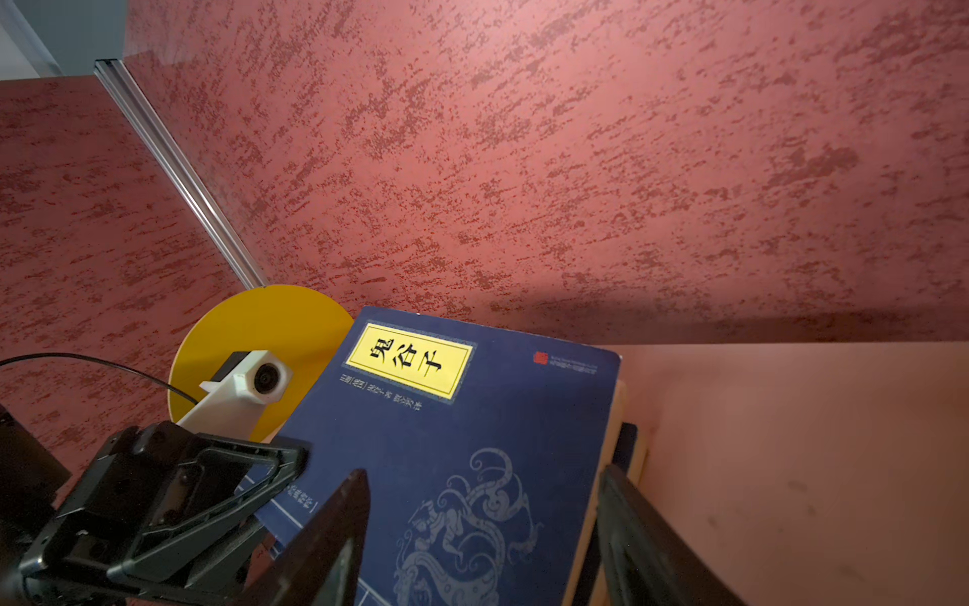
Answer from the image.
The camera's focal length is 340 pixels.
Query: How far past the fingertips, in the pointing direction, is the yellow label seen at (x=419, y=360)?
Result: 9.3 cm
Query: With respect to the gripper, is the yellow label seen at (x=419, y=360) located on the left or on the right?
Result: left
Query: Along the gripper's pointing direction, how far is the fingertip plane from the navy book seen at (x=466, y=411)?
Result: 5.9 cm
Query: Find the left/right offset of the navy book seen at (x=466, y=411) relative to the tips of the gripper.
Result: 0.7 cm to the left
